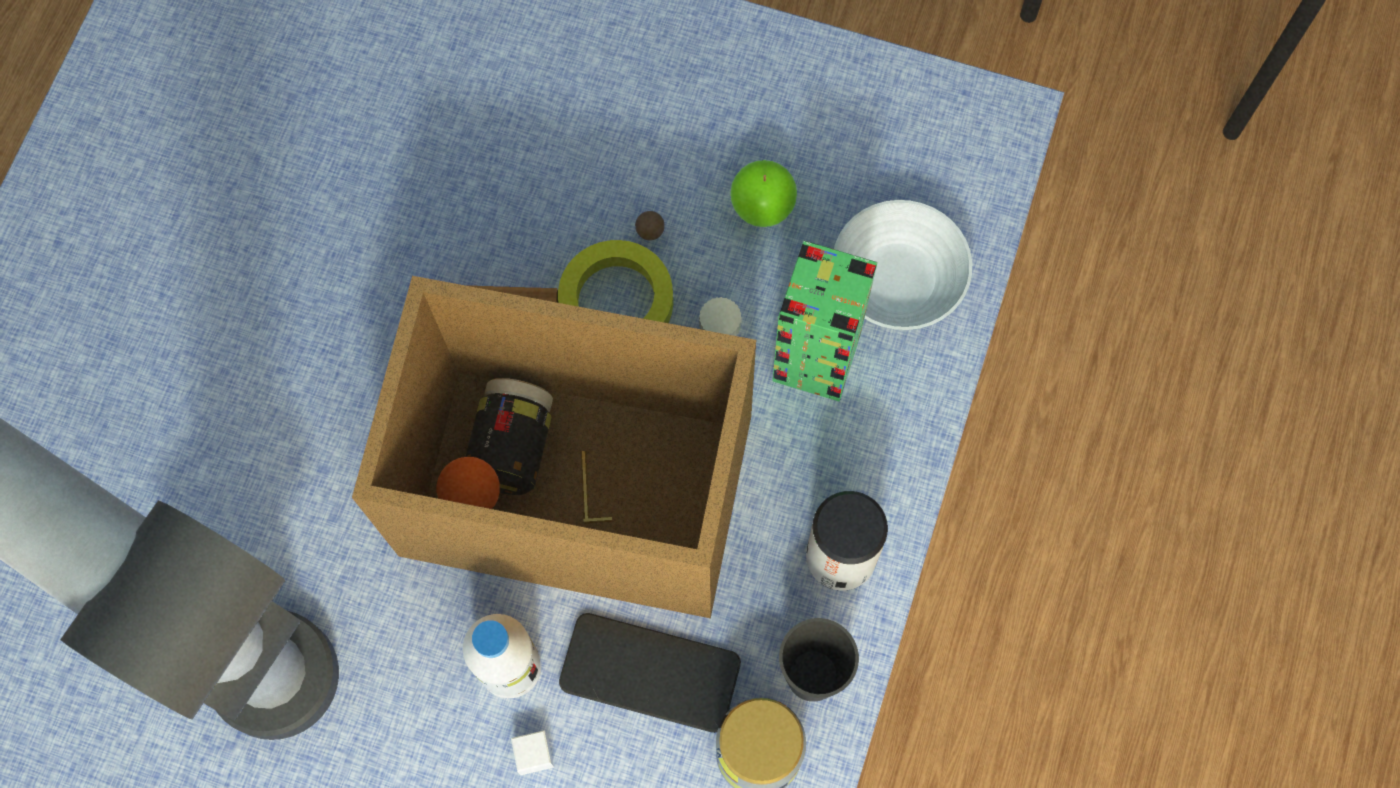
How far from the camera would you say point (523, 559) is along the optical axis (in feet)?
4.97

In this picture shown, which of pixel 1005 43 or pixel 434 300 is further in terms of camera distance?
pixel 1005 43

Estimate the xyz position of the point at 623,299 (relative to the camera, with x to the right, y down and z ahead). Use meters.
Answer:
(-0.076, -0.093, 1.702)

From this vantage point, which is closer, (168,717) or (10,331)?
(168,717)

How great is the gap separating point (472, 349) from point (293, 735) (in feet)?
1.27

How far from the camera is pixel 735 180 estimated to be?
5.550 feet

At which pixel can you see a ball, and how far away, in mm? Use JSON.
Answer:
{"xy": [649, 225], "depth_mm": 1696}

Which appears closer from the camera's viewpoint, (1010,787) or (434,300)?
(434,300)

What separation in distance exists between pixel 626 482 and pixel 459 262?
0.28 meters

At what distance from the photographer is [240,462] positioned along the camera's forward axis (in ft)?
5.43

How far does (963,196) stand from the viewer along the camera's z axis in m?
1.73

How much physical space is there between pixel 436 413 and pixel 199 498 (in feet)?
0.81

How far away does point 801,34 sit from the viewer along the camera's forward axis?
1.79 meters

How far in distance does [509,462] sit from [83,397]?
44.0cm

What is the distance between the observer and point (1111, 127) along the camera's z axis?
9.109 ft

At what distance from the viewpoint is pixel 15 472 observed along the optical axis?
1011mm

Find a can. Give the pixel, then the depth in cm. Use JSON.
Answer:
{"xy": [846, 540], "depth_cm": 150.0}

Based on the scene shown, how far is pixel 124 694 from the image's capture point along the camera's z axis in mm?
1586

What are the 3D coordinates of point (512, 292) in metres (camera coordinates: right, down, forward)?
(-0.183, -0.099, 1.679)
